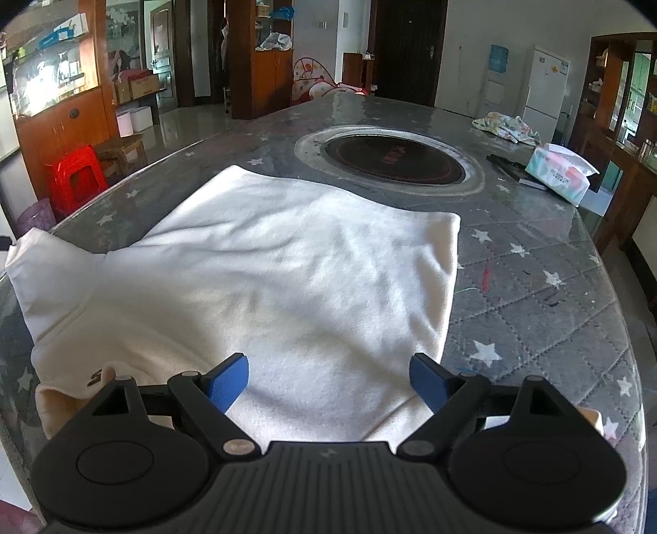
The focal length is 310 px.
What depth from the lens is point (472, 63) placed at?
9.642 feet

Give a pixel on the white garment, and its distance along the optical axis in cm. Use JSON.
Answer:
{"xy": [263, 279], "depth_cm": 22.7}

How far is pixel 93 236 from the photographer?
27.2 centimetres

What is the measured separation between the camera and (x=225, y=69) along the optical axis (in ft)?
9.45

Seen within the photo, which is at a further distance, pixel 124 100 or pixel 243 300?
pixel 124 100

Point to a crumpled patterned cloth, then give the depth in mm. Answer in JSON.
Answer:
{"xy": [507, 125], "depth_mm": 704}

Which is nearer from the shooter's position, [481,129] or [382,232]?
[382,232]

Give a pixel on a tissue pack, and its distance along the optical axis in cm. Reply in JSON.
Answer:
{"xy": [562, 172], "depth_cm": 38.5}

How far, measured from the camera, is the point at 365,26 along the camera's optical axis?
3.08 m

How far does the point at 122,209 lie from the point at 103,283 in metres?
0.16

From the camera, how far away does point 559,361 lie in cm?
18.4

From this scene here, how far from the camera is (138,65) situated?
294.0 centimetres

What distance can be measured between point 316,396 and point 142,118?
419.3cm

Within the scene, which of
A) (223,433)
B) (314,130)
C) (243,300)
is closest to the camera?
(223,433)

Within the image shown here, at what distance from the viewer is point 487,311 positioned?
0.22 metres

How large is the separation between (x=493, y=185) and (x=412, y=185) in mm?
151

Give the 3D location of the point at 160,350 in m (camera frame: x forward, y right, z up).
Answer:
(0.175, -0.109, -0.043)

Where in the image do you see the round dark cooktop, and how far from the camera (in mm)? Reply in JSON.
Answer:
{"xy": [394, 160], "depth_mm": 448}

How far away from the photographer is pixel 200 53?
3270mm

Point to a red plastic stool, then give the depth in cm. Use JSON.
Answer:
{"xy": [76, 172], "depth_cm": 119.1}

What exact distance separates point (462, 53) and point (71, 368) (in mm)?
4637

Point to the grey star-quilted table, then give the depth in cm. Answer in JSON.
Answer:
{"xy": [534, 295], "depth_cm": 23.5}

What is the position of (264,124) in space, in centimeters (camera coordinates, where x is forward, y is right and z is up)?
(56.9, -13.4, 33.4)
